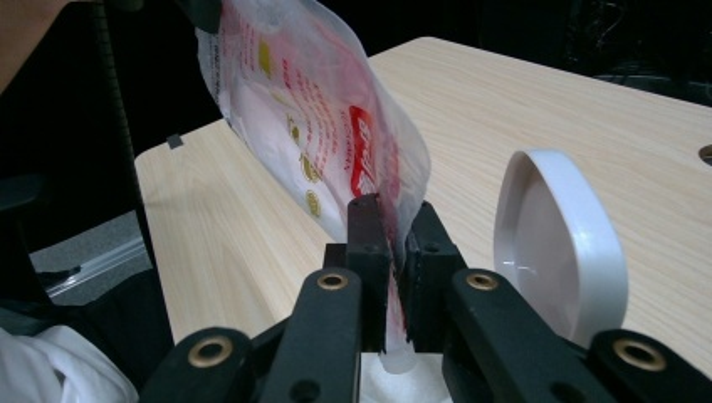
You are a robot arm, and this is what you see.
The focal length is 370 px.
(1) From the spot at pixel <205, 173>, how far is the white lid near <558, 244>? Round it. Answer in a sentence.
Solution: A string stretched from the spot at pixel <205, 173> to the white lid near <558, 244> would measure 46 cm.
(2) From the camera, how far is the white lid near <558, 244>? Round it. Answer in a sentence.
Solution: Relative to the camera, the white lid near <558, 244> sits at a depth of 13 cm.
(3) Estimate depth: the spot at pixel <229, 146>. Round it. Answer in a sentence.
Solution: The z-distance from the camera to the spot at pixel <229, 146> is 54 cm.
(4) So how far away from us is the spot at pixel <514, 73> in this picture? Round it. Answer in a sentence.
Solution: Relative to the camera, the spot at pixel <514, 73> sits at a depth of 55 cm.
